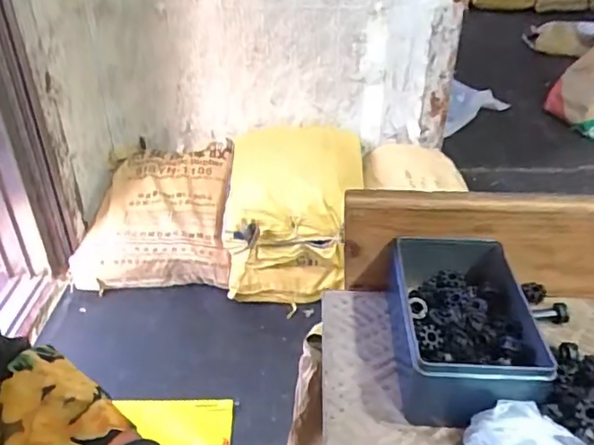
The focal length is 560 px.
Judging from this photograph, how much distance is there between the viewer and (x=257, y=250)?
1550 mm

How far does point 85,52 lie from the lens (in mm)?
1697

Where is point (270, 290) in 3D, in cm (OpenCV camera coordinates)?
(-7.5, 19.2, 159.8)

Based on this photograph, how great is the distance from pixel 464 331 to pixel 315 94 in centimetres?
146.9

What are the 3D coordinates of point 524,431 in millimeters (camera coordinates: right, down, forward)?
(146, 134, 363)

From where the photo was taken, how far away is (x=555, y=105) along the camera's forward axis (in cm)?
257.2

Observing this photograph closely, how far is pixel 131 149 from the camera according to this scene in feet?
6.259

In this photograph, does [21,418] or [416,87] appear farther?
[416,87]

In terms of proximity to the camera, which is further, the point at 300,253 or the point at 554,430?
the point at 300,253

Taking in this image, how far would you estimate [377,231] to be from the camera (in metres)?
0.488

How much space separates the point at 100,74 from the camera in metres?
1.785

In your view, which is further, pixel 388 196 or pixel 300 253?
pixel 300 253

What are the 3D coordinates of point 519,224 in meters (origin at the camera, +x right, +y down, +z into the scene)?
(0.190, 0.002, 0.481)

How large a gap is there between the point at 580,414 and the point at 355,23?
1.461 metres

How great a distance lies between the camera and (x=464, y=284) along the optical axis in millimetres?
496

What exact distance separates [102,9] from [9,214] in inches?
25.88

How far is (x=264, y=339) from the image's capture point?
5.104 ft

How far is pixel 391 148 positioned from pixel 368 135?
9.6 centimetres

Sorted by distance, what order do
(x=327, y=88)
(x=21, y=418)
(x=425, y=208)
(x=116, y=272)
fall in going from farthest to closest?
(x=327, y=88)
(x=116, y=272)
(x=425, y=208)
(x=21, y=418)

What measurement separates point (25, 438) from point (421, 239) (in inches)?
13.01

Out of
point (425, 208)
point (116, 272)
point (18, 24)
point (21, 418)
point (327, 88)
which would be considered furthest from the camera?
point (327, 88)

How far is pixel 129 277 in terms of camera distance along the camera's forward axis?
1.630 metres

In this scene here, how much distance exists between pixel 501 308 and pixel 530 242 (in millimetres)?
71
